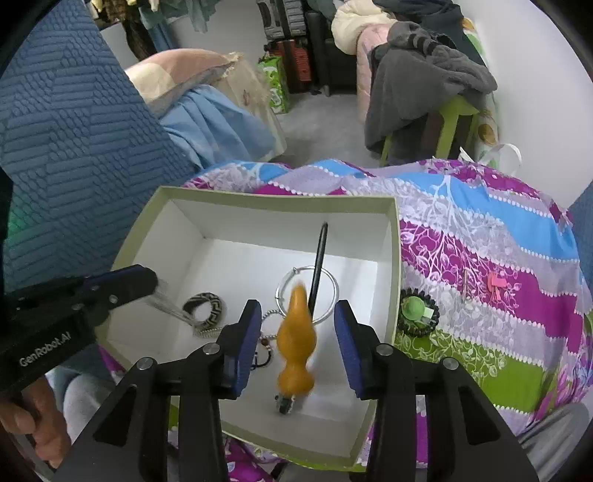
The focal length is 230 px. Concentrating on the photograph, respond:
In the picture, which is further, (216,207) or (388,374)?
(216,207)

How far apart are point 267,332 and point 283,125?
119.0 cm

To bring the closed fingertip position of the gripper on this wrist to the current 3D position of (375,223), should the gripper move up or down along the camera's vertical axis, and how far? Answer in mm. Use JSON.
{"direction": "up", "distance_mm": 55}

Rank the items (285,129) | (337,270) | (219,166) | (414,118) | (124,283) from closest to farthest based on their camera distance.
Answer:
1. (124,283)
2. (337,270)
3. (219,166)
4. (414,118)
5. (285,129)

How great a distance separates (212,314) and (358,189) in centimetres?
23.1

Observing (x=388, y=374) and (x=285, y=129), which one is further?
(x=285, y=129)

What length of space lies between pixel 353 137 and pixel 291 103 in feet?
1.864

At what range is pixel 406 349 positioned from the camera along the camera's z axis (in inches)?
7.47

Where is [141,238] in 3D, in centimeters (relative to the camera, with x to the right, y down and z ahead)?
(-16.4, -0.9, 20.4)

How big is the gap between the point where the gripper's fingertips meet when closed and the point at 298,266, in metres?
0.129

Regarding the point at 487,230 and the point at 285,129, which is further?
the point at 285,129

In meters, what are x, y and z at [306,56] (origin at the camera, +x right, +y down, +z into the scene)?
(0.077, -1.198, 1.054)

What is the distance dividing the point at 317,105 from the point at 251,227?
4.308 feet

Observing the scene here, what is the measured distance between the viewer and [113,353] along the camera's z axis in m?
0.133

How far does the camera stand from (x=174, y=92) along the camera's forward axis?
279mm

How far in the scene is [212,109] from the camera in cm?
37.8

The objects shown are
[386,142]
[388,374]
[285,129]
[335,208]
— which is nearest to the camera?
[388,374]

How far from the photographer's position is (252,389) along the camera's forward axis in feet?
0.647

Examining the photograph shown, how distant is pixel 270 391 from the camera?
0.194 metres

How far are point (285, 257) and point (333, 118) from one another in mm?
1137

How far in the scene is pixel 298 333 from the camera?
5.91 inches

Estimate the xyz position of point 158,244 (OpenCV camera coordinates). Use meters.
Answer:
(-0.156, -0.003, 0.229)

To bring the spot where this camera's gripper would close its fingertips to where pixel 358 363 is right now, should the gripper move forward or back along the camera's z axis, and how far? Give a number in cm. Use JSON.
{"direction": "back", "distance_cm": 5.6}

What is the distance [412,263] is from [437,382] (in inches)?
7.49

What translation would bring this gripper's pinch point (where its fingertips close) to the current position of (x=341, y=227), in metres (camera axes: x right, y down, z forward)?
(0.040, -0.053, 0.062)

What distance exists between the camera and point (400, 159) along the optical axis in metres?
0.772

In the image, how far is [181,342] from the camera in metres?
0.232
